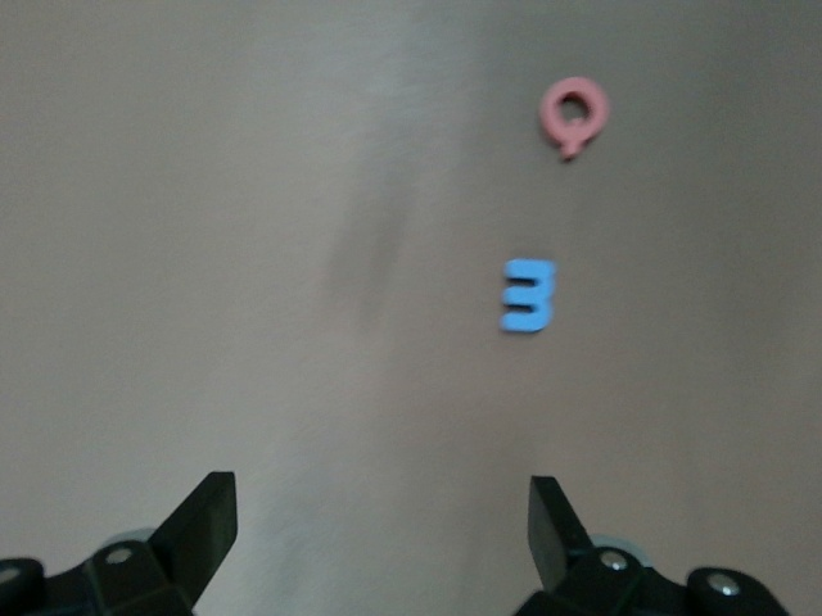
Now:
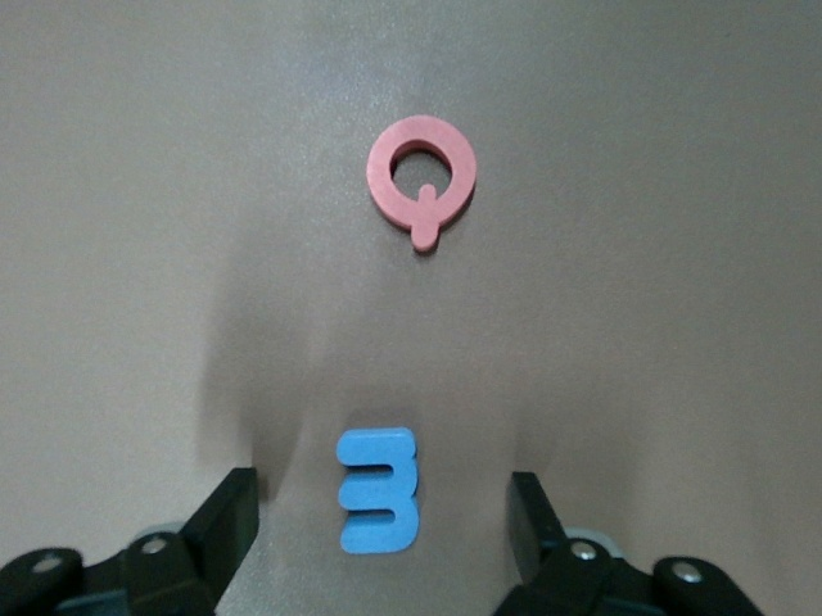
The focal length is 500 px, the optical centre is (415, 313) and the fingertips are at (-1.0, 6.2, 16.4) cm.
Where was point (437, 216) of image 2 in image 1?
[580, 137]
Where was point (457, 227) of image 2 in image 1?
[589, 147]
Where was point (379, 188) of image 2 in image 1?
[545, 115]
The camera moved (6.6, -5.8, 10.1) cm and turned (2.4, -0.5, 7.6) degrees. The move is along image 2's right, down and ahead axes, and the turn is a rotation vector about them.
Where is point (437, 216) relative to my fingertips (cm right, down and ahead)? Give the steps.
Same point in image 1: (580, 137)
Lens distortion: small
Without the rotation = (580, 137) rotated by (-2.4, 0.5, -7.6) degrees = (559, 140)
Shift in x = 559 - 437 = 122 px
Pixels from centre = 559 - 415 = 144 px
Depth = (focal length * move right - pixels from centre * move ahead) / shift = (500 * 6.6 - 144 * 10.1) / 122 = (3300 - 1454.4) / 122 = 1845.6 / 122 = 15.1 cm
Right of the camera = (x - centre x) * depth / focal length = (437 - 415) * 15.1 / 500 = 0.7 cm
Down from the camera = (y - centre y) * depth / focal length = (216 - 313) * 15.1 / 500 = -2.9 cm
Offset = (right, down, depth) - fingertips = (0.7, -2.9, 15.1) - (-1.0, 6.2, 16.4) = (1.7, -9.1, -1.3) cm
Between the fingers? no
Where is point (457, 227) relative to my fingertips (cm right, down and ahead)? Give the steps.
Same point in image 1: (589, 147)
Lens distortion: small
Without the rotation = (589, 147) rotated by (-2.4, 0.5, -7.6) degrees = (570, 148)
Shift in x = 570 - 457 = 113 px
Pixels from centre = 570 - 415 = 155 px
Depth = (focal length * move right - pixels from centre * move ahead) / shift = (500 * 6.6 - 155 * 10.1) / 113 = (3300 - 1565.5) / 113 = 1734.5 / 113 = 15.3 cm
Right of the camera = (x - centre x) * depth / focal length = (457 - 415) * 15.3 / 500 = 1.3 cm
Down from the camera = (y - centre y) * depth / focal length = (227 - 313) * 15.3 / 500 = -2.6 cm
Offset = (right, down, depth) - fingertips = (1.3, -2.6, 15.3) - (-1.0, 6.2, 16.4) = (2.3, -8.8, -1.1) cm
Between the fingers? no
